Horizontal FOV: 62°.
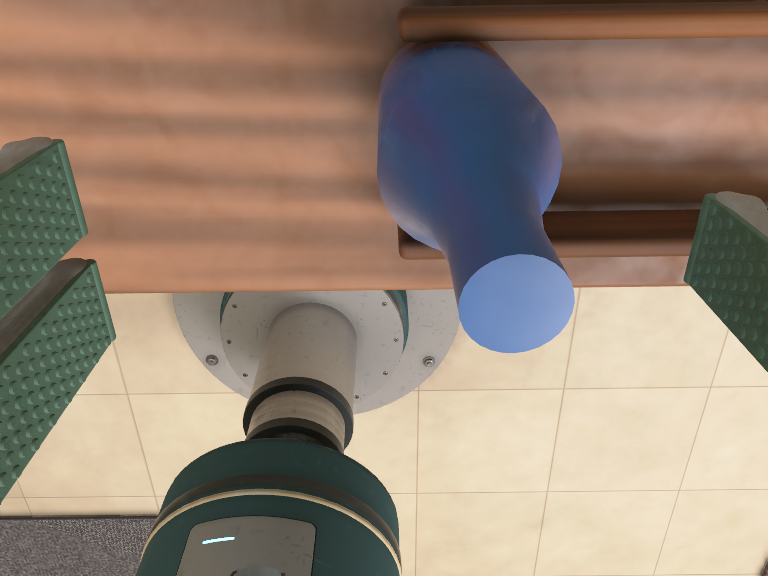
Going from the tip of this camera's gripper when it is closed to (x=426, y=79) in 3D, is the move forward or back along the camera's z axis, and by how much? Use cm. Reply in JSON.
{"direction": "forward", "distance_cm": 4.2}

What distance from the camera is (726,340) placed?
1337 millimetres

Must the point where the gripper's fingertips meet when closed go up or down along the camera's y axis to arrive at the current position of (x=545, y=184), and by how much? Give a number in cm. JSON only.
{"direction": "up", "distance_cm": 1.9}

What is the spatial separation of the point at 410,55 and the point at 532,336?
0.163 meters

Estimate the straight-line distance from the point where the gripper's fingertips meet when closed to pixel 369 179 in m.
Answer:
0.170

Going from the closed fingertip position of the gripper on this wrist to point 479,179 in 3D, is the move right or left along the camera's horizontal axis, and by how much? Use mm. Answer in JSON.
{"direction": "right", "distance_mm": 24}

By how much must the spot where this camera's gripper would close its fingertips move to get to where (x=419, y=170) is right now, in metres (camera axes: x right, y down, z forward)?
(0.009, -0.023, 0.019)

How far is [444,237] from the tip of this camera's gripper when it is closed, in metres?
0.015

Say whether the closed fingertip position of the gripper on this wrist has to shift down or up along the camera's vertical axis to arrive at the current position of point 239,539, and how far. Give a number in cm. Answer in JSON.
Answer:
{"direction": "down", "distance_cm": 24.9}

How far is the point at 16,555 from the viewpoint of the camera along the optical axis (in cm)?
164.9

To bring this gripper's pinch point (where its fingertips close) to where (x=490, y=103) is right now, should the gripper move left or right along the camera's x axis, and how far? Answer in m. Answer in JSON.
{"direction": "right", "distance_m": 0.031}

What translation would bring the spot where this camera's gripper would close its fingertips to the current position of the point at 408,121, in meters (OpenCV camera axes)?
(0.006, -0.041, 0.030)

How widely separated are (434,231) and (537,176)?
3.6cm

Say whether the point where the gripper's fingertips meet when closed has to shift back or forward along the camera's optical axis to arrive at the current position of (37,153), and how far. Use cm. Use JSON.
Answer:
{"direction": "back", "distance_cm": 2.5}

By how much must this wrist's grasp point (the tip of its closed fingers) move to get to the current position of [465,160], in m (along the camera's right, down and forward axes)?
(0.021, -0.024, 0.007)

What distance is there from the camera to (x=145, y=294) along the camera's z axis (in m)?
1.277

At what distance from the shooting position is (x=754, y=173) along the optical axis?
0.338m

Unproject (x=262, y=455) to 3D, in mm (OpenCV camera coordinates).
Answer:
(-132, 183, 696)

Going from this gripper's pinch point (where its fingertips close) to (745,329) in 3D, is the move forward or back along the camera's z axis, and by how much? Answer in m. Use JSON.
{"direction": "back", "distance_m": 0.024}

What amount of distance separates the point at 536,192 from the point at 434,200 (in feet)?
0.095
